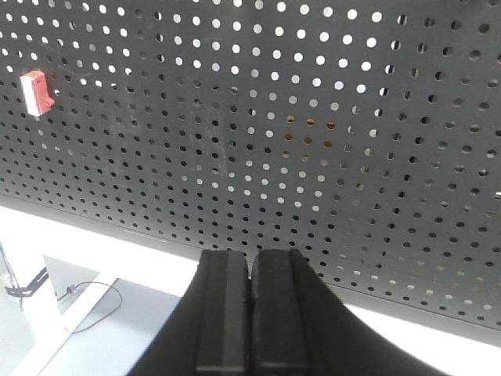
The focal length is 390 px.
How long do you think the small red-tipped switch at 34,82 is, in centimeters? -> 3.9 centimeters.
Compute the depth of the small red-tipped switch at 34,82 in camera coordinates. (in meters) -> 0.355 meters.
